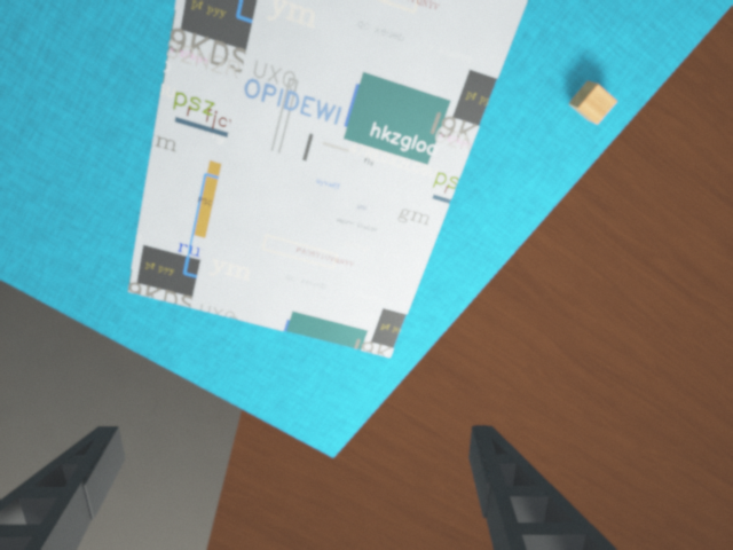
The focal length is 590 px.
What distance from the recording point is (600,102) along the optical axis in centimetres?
38.2

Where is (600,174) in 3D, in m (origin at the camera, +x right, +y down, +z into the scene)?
(0.507, -0.217, 1.271)

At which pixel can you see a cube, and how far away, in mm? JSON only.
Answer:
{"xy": [592, 102], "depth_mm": 382}

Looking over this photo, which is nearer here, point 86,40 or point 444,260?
point 86,40

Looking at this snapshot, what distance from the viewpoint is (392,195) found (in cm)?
42.2

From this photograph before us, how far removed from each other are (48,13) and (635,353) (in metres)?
1.445

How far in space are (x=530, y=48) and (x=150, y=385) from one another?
73.0cm

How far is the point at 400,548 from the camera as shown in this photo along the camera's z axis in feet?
5.621

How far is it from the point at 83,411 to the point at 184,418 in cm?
15.0

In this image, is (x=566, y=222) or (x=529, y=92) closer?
(x=529, y=92)

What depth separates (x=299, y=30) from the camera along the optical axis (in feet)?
1.228

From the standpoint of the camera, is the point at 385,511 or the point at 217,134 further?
the point at 385,511

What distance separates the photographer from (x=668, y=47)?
387mm

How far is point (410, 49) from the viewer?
38.2cm

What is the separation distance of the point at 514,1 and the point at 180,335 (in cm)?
33.8

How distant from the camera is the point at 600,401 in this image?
152.2cm

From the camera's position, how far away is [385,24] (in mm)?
375

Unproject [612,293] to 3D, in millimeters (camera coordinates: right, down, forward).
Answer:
(582, 45, 1393)
